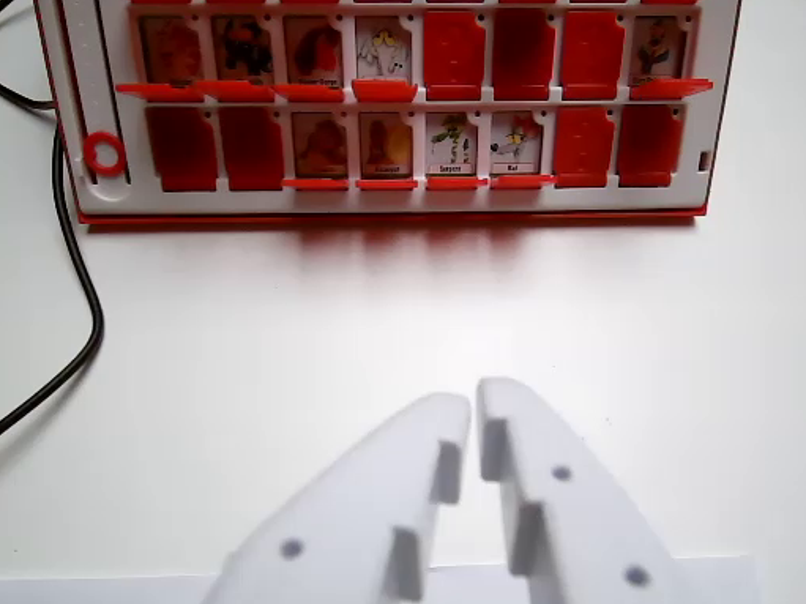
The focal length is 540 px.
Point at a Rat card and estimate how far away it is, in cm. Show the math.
Position in the image: (514, 145)
Endpoints: (492, 143), (540, 143)
Span in the image = 540 − 492 = 48 px
Real span ≈ 2.3 cm
Depth = focal length × real span / span in the image = 540 × 2.3 / 48 = 25.9 cm
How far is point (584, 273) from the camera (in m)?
0.269
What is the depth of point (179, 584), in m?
0.199
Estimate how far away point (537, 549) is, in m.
0.074
